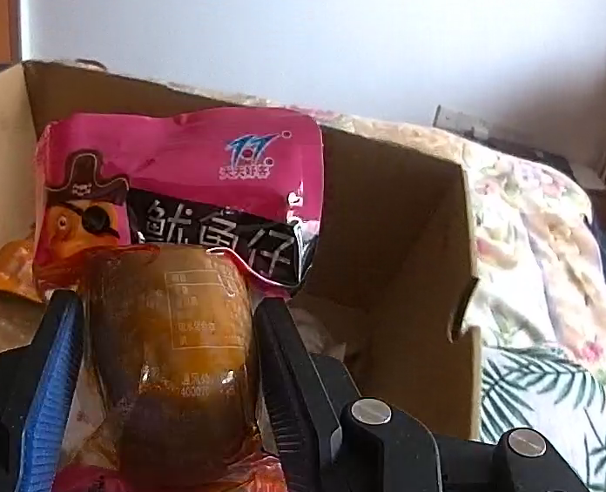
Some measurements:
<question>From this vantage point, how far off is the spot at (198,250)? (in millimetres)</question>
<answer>~114 millimetres</answer>
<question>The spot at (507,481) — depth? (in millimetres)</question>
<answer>~73 millimetres</answer>
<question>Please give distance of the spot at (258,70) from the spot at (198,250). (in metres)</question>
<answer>~1.982 metres</answer>
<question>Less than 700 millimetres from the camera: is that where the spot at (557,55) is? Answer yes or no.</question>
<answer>no</answer>
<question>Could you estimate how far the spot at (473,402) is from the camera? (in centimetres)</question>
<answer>~16.8 centimetres</answer>
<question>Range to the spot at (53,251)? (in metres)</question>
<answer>~0.117 metres</answer>
